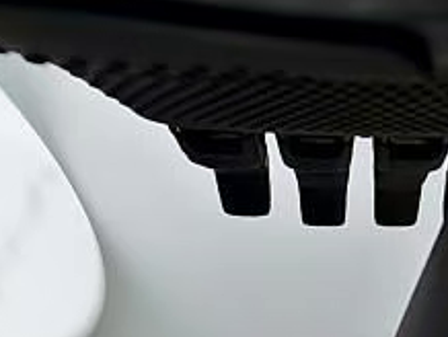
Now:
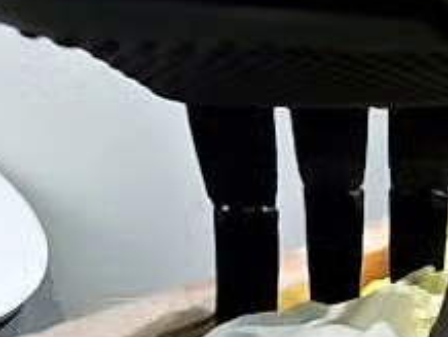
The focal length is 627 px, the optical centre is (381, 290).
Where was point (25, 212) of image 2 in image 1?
[92, 262]
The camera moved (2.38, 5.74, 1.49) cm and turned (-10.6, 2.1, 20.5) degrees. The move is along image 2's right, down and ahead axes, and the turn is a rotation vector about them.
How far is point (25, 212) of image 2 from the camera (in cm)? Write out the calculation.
Match in image 1: (92, 262)
Lens distortion: small
With the camera's turn undone = (92, 262) rotated by (10.6, -2.1, -20.5) degrees = (49, 256)
Shift in y = 256 - 212 = 44 px
Pixels from centre = 256 - 290 = -34 px
Depth = (focal length × move down - pixels from centre × move ahead) / shift = (627 × 5.74 - (-34) × 1.49) / 44 = (3598.98 - (-50.66)) / 44 = 3649.64 / 44 = 82.9 cm
